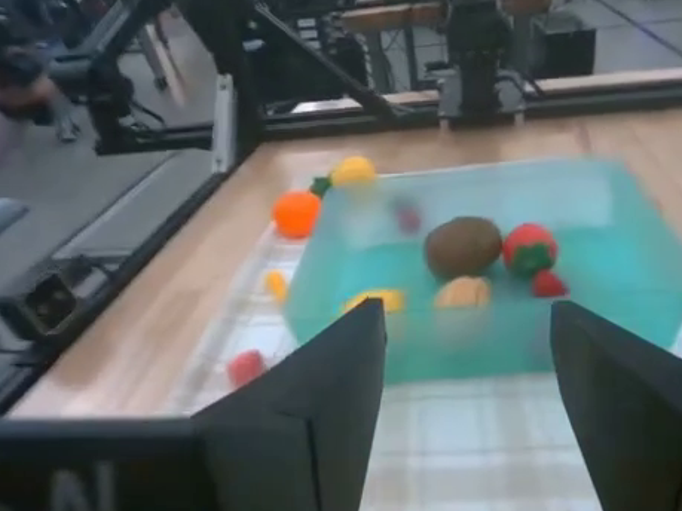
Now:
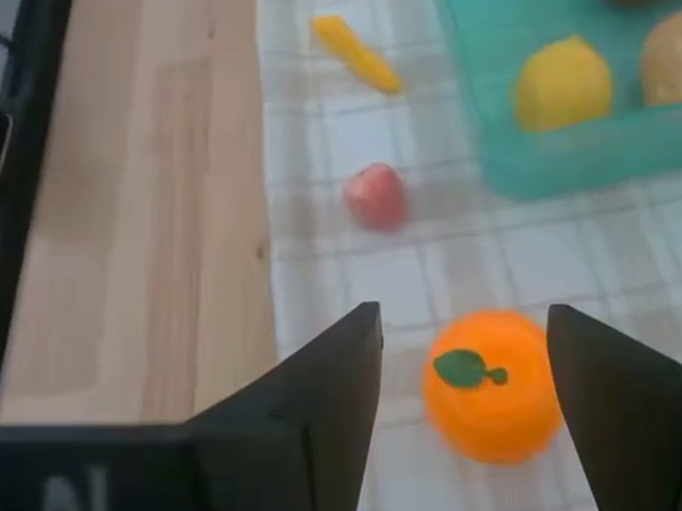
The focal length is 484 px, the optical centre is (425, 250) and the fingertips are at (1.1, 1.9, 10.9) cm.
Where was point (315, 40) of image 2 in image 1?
[265, 285]
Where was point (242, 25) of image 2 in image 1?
[234, 275]
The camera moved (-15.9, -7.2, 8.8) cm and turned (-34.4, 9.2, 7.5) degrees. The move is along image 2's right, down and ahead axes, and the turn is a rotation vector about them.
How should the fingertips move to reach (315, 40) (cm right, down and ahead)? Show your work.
Same point in image 1: (265, 285)
Lens distortion: small
Corrected for the turn = (265, 285) rotated by (34.4, -9.2, -7.5) degrees = (125, -8)
Shift in x = 125 - 315 = -190 px
Pixels from centre = 125 - 425 = -300 px
Depth = (focal length · move right - pixels from centre · move ahead) / shift = (484 · (-15.9) - (-300) · 8.8) / (-190) = (-7695.6 - (-2640)) / (-190) = -5055.6 / (-190) = 26.6 cm
Right of the camera = (x - centre x) · depth / focal length = (315 - 425) · 26.6 / 484 = -6.0 cm
Down from the camera = (y - centre y) · depth / focal length = (40 - 250) · 26.6 / 484 = -11.5 cm
From the fingertips = (right, down, depth) - fingertips = (-6.0, -11.5, 26.6) - (1.1, 1.9, 10.9) = (-7.1, -13.4, 15.7) cm
Between the fingers? no
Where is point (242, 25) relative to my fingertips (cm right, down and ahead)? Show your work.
Same point in image 1: (234, 275)
Lens distortion: small
Corrected for the turn = (234, 275) rotated by (34.4, -9.2, -7.5) degrees = (79, -18)
Shift in x = 79 - 242 = -163 px
Pixels from centre = 79 - 425 = -346 px
Depth = (focal length · move right - pixels from centre · move ahead) / shift = (484 · (-15.9) - (-346) · 8.8) / (-163) = (-7695.6 - (-3044.8)) / (-163) = -4650.8 / (-163) = 28.5 cm
Right of the camera = (x - centre x) · depth / focal length = (242 - 425) · 28.5 / 484 = -10.8 cm
Down from the camera = (y - centre y) · depth / focal length = (25 - 250) · 28.5 / 484 = -13.2 cm
From the fingertips = (right, down, depth) - fingertips = (-10.8, -13.2, 28.5) - (1.1, 1.9, 10.9) = (-11.9, -15.1, 17.6) cm
Between the fingers? no
